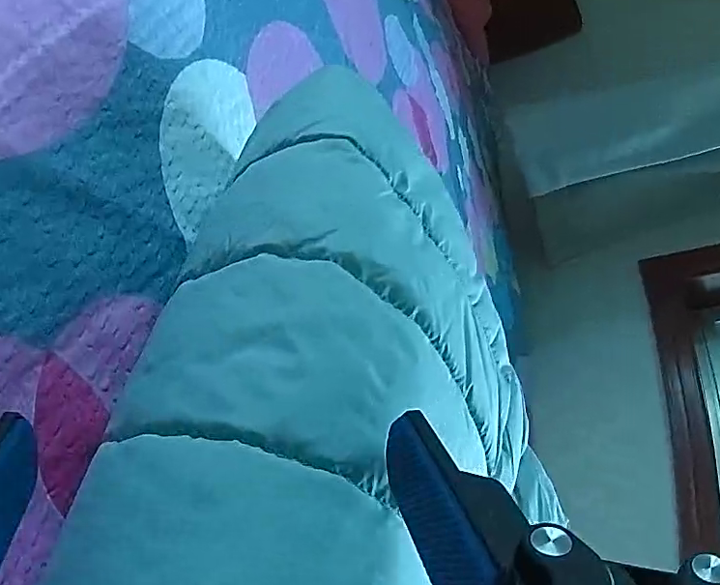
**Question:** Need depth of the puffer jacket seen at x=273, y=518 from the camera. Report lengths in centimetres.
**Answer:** 11.2 cm

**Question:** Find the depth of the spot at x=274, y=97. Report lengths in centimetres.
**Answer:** 30.4 cm

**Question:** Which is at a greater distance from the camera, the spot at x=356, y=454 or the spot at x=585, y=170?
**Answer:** the spot at x=585, y=170

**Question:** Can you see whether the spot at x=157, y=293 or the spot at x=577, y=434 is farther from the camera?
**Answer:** the spot at x=577, y=434

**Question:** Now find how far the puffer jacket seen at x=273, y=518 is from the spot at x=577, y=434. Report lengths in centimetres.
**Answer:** 92.2 cm

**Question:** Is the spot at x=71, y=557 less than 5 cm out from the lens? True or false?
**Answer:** false

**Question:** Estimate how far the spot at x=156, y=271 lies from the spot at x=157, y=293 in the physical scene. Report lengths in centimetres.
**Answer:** 0.8 cm

